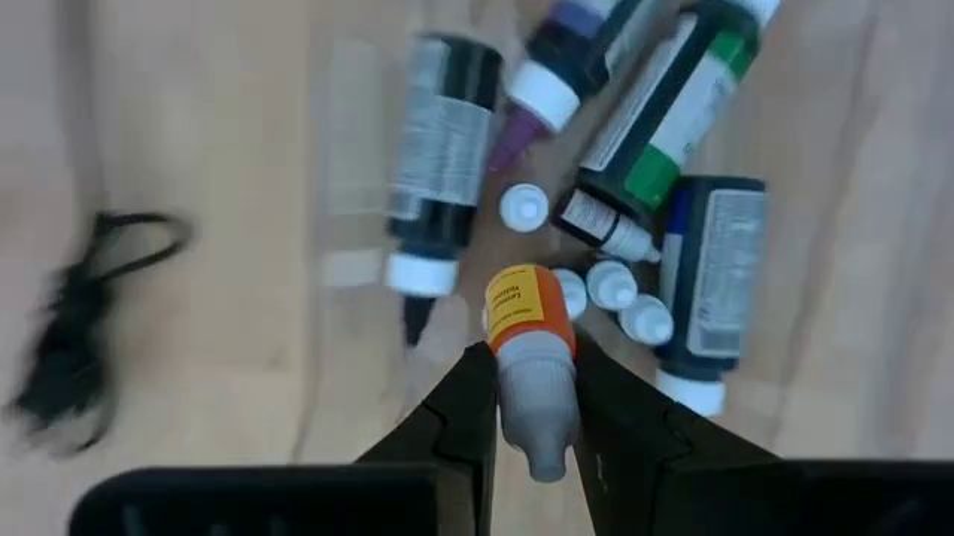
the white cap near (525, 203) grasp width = 1.8 centimeters
